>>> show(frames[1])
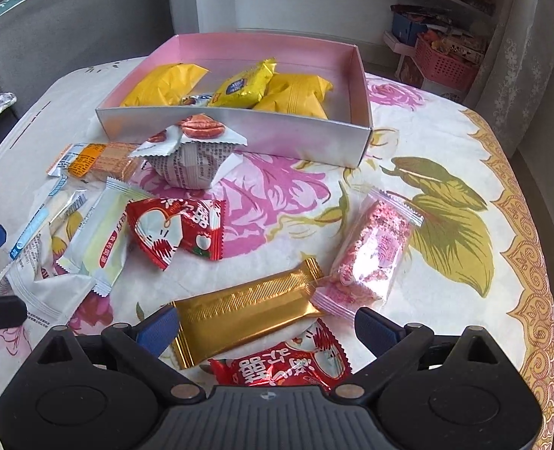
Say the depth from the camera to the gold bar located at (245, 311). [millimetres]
160 mm

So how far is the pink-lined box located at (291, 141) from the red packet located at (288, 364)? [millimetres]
170 mm

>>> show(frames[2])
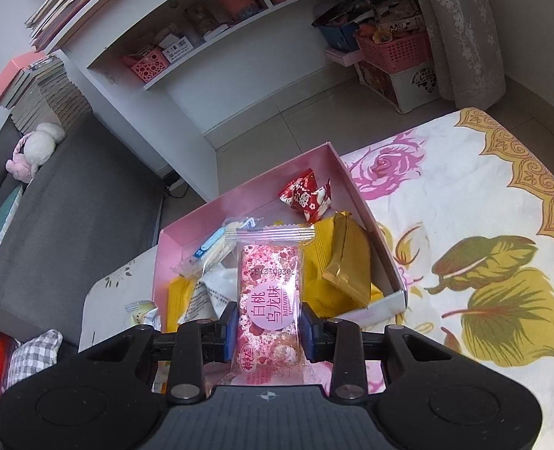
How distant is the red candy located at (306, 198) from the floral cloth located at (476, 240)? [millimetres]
177 mm

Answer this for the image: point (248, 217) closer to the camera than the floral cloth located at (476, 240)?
no

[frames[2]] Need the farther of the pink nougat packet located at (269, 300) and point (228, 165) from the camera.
point (228, 165)

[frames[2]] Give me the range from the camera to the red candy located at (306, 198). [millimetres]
289 mm

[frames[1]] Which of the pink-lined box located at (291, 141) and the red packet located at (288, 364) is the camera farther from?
the pink-lined box

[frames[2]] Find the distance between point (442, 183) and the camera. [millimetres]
264 mm

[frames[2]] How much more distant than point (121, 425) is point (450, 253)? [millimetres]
183 mm

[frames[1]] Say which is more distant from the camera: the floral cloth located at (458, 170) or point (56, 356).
the floral cloth located at (458, 170)

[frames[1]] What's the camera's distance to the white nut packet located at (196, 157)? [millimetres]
177 mm

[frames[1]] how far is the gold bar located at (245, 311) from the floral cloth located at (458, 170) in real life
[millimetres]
257 mm

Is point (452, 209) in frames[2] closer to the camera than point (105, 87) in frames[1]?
yes

